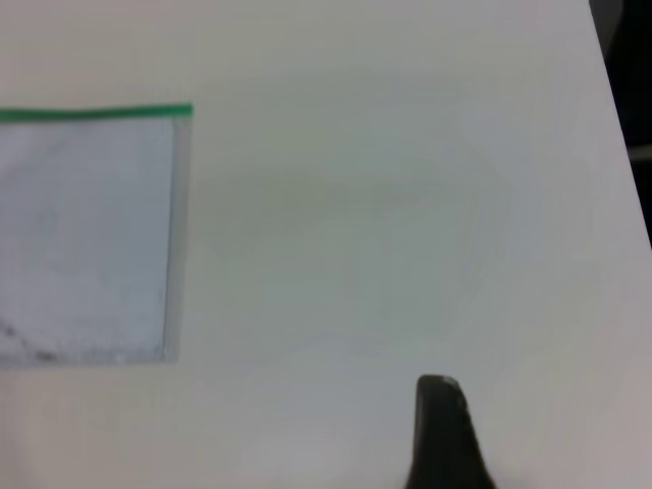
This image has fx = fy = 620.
depth from camera for pixel (194, 309)
I need it in inches. Answer: 20.3
Less than 30 inches between the lens and pixel (277, 116)? Answer: Yes.
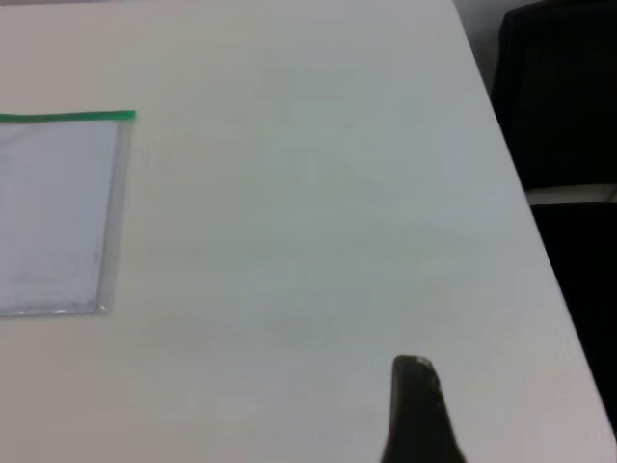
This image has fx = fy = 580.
depth from camera for pixel (47, 148)
I need it in inches. Answer: 23.6
Less than 40 inches between the lens and pixel (249, 183)? Answer: Yes.
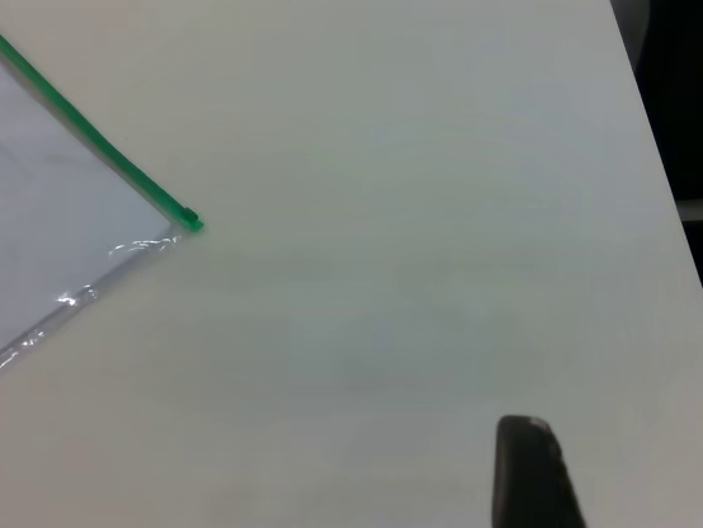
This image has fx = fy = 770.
depth from camera for pixel (311, 343)
I need it in inches. Answer: 20.0
Less than 40 inches between the lens and pixel (28, 168)? Answer: Yes.
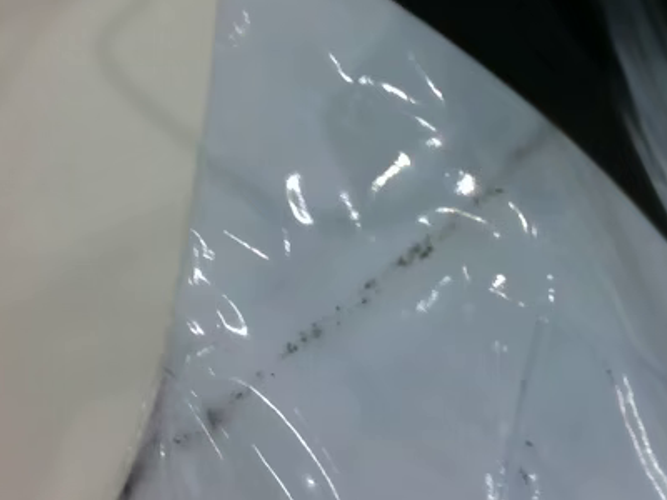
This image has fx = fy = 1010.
depth from camera for pixel (454, 130)
I need it in inches. Answer: 11.1
Less than 30 inches between the lens and pixel (312, 440)? Answer: Yes.
